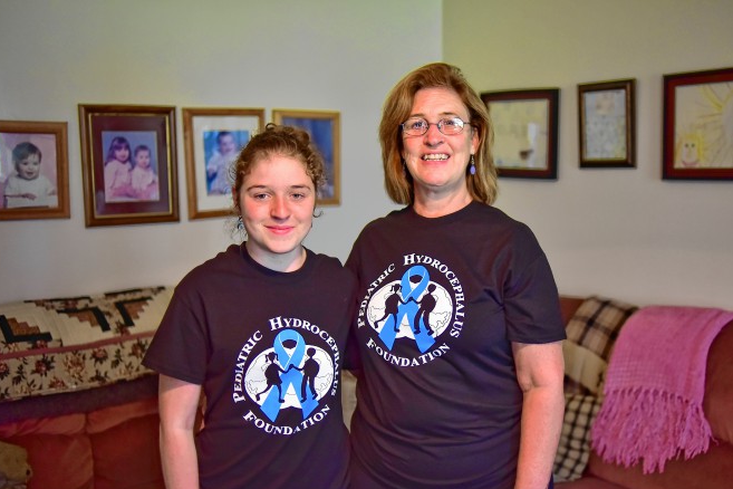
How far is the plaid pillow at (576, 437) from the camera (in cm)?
267.6
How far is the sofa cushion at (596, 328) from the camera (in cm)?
284.2
